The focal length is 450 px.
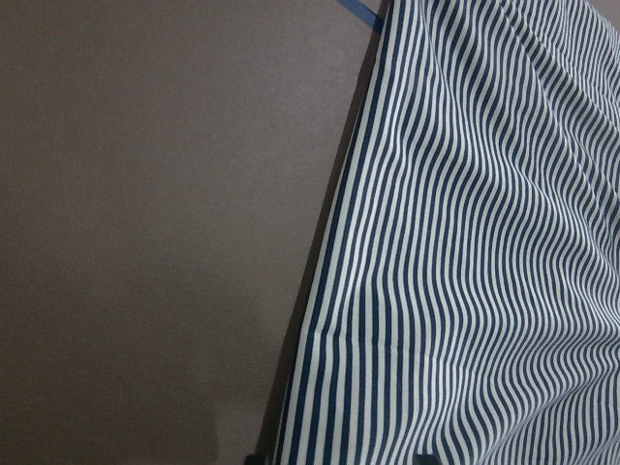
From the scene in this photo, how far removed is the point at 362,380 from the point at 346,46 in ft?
0.533

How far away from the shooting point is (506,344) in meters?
0.246

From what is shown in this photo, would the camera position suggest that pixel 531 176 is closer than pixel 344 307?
No

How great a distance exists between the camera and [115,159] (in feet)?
0.529

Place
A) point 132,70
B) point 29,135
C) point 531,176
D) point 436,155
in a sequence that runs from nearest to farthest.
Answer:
1. point 29,135
2. point 132,70
3. point 436,155
4. point 531,176

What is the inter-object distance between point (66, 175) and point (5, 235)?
2.7 centimetres

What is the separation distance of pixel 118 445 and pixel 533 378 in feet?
0.718

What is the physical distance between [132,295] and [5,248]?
0.134 feet

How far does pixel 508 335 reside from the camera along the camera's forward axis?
245mm

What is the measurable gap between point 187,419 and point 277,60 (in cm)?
15.5

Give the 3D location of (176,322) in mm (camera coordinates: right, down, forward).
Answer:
(-49, 32, 164)

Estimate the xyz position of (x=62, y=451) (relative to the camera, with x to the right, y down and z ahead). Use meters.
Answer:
(-0.077, 0.068, 0.140)

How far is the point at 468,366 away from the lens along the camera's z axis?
9.05 inches

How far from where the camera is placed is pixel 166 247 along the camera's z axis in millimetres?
166

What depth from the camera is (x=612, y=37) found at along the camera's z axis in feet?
1.319

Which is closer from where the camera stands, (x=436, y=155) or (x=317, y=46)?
(x=317, y=46)

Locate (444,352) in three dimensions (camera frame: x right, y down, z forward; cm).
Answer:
(6.4, 5.6, 21.5)

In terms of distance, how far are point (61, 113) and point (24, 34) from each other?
29 mm

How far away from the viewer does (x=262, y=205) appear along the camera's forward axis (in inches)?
7.47

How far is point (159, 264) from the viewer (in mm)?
164

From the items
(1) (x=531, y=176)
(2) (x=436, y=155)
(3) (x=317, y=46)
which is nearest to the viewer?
(3) (x=317, y=46)

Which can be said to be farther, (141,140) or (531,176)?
(531,176)

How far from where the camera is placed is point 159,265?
0.164 m
